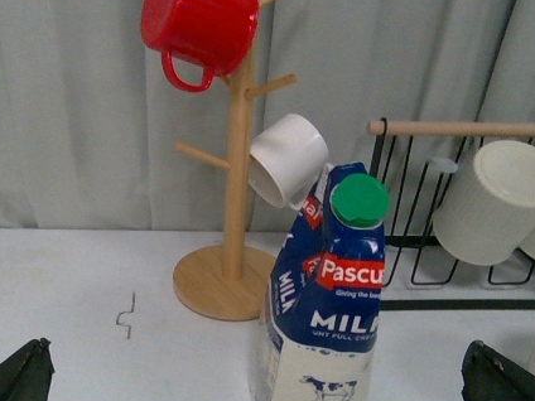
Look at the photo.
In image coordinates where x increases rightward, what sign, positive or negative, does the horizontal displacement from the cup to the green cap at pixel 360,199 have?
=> positive
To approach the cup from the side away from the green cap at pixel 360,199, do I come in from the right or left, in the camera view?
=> left
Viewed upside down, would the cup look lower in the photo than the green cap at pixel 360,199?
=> yes
